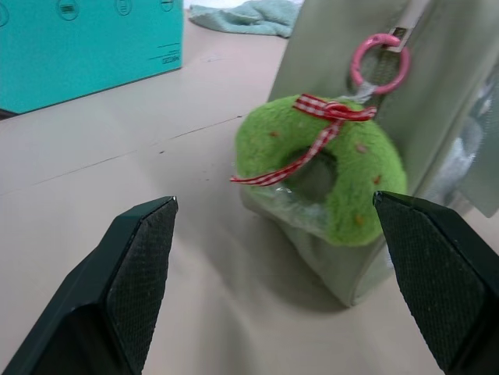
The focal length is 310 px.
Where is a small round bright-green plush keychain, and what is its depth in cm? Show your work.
Location: (338, 128)
Edges: (286, 222), (356, 102)
Size in the image = √((356 − 286)² + (222 − 102)²) = 139 px
Real size ≈ 6.0 cm
Distance = focal length × real size ÷ size in the image = 310 × 6.0 ÷ 139 = 13.4 cm
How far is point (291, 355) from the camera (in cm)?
14.1
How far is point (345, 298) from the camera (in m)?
0.158
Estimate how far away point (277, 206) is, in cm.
13.9
